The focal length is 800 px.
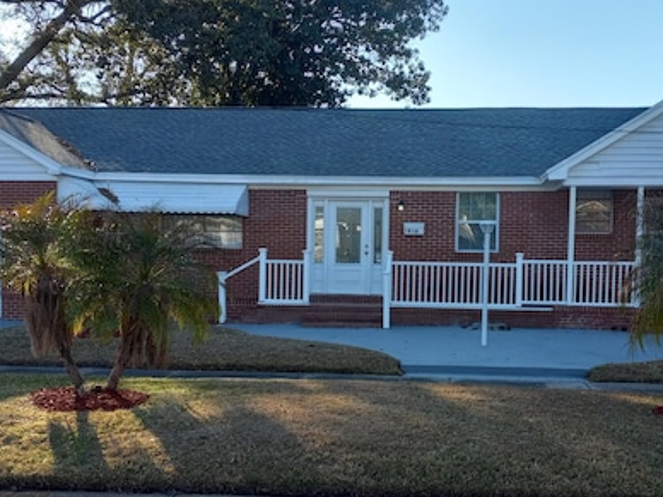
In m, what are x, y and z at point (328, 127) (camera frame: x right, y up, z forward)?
(-0.05, 2.92, 19.55)

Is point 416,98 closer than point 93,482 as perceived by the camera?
No

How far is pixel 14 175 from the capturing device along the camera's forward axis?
1617 centimetres

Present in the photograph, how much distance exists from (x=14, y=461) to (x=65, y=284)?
1.97m

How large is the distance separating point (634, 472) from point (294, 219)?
11.5 m

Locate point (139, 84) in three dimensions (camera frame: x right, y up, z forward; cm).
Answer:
(-779, 667, 3361)

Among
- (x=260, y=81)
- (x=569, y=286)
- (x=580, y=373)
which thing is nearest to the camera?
(x=580, y=373)

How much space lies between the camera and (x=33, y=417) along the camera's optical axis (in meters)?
7.74

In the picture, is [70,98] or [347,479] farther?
[70,98]

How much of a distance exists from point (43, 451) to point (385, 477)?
112 inches

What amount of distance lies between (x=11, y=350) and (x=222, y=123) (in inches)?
383

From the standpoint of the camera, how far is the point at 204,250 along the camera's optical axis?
8.48 metres

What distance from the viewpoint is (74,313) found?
7.70 meters

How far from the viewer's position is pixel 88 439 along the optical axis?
6999 mm

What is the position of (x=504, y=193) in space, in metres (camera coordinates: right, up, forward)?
(3.54, 1.11, 16.22)

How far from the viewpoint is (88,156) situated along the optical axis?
60.4 feet

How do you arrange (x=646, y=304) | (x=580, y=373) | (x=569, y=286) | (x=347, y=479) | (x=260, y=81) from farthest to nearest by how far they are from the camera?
(x=260, y=81) > (x=569, y=286) > (x=580, y=373) > (x=646, y=304) > (x=347, y=479)

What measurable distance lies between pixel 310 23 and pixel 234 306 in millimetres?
16928

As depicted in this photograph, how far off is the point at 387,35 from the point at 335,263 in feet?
55.0

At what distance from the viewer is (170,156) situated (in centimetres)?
1808

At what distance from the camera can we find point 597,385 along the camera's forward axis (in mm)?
10060

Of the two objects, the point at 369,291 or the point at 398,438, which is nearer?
the point at 398,438

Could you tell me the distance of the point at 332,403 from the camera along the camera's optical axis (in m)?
8.25
